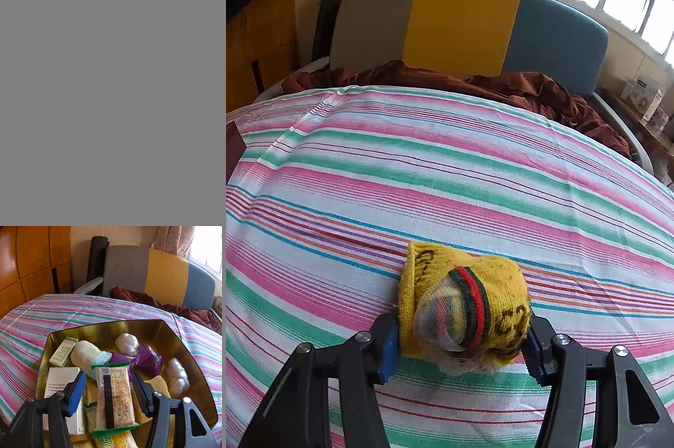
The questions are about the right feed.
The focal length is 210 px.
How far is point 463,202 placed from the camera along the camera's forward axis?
0.532 feet

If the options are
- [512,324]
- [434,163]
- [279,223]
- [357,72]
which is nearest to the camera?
[512,324]

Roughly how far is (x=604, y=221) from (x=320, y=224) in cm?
25.7

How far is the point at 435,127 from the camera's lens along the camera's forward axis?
216 mm

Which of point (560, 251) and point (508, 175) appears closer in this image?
point (560, 251)

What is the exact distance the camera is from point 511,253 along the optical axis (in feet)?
0.47

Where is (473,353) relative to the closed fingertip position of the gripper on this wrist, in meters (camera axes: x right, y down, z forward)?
(0.001, 0.007, -0.049)

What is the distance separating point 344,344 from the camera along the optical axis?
0.07 m

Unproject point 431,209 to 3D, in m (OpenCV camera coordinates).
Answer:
(-0.013, -0.010, 0.154)

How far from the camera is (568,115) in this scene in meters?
0.40

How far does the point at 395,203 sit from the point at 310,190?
0.08m

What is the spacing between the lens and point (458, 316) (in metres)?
0.07

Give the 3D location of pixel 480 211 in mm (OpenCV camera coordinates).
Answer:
(23, -10, 160)

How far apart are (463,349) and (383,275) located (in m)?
0.07

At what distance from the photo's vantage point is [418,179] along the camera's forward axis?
16.9 centimetres

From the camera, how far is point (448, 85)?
290mm

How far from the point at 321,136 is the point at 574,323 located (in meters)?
0.30

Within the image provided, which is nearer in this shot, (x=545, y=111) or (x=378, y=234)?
(x=378, y=234)

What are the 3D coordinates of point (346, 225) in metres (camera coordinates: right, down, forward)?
(-0.073, 0.000, 0.137)

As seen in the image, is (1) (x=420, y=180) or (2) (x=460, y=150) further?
(2) (x=460, y=150)

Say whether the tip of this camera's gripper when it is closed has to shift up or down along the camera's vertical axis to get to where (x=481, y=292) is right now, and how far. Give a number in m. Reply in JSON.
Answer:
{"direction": "up", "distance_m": 0.022}

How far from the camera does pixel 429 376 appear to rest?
0.301ft

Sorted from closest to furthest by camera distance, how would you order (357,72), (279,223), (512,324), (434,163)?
(512,324) → (279,223) → (434,163) → (357,72)

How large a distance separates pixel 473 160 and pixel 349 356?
179 mm

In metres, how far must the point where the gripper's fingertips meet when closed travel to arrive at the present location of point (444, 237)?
0.04

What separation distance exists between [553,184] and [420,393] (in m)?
0.21

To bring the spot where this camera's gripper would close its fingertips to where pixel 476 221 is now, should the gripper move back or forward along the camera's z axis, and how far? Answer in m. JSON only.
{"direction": "forward", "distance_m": 0.028}
